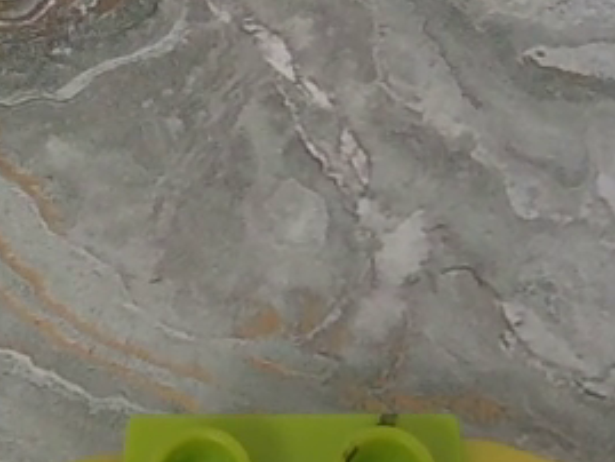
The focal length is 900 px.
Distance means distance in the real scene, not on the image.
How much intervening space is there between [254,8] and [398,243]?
0.128 feet

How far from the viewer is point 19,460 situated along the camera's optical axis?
102 mm

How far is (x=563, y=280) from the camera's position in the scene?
10.9 cm

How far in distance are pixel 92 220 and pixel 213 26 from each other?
0.104 ft

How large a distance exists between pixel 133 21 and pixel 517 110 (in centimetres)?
5.4

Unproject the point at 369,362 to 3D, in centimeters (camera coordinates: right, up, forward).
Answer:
(0.7, -1.5, 10.6)

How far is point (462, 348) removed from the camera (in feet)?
0.350

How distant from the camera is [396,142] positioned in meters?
0.115

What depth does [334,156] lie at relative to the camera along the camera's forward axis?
0.377 feet

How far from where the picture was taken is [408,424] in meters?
0.084

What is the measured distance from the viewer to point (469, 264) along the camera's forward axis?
11.0cm

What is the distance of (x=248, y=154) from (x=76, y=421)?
0.127 feet

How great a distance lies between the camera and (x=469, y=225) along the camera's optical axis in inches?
4.40

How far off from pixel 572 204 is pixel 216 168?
45 millimetres

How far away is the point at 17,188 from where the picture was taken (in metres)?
0.113

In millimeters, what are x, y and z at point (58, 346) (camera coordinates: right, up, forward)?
(-30, -14, 107)

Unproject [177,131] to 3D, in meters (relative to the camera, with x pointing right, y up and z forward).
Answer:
(-0.017, 0.013, 0.116)
